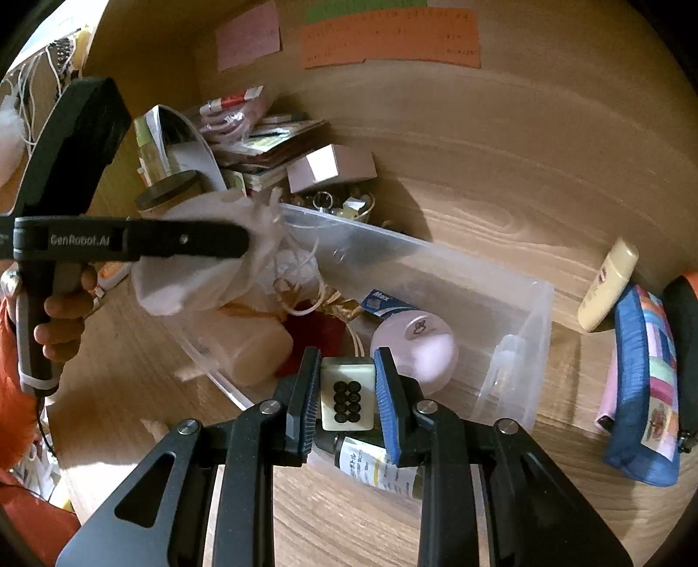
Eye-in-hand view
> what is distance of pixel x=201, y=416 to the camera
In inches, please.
I'd say 6.9 in.
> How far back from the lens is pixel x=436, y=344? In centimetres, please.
15.8 cm, roughly.
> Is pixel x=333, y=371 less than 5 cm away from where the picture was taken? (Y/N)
N
